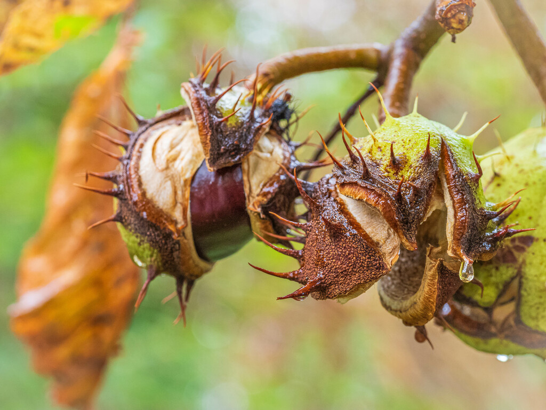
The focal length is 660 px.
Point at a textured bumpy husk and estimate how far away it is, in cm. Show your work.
Location: (394, 213)
Opposite edges: (286, 296), (480, 165)
Size in pixels = √((480 − 286)² + (296 − 165)²) = 234 px
Physical size ≈ 4.9 cm
Distance from the camera = focal length × physical size ÷ size in pixels = 660 × 4.9 ÷ 234 = 13.8 cm
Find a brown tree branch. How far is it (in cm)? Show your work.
Location: (318, 62)
Opposite edges: (250, 76), (384, 49)
Size in pixels = √((384 − 250)² + (76 − 49)²) = 137 px
Physical size ≈ 3.7 cm
Distance from the camera = focal length × physical size ÷ size in pixels = 660 × 3.7 ÷ 137 = 17.8 cm
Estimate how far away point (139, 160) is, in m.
0.160
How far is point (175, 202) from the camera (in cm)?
15.6
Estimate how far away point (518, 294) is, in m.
0.154
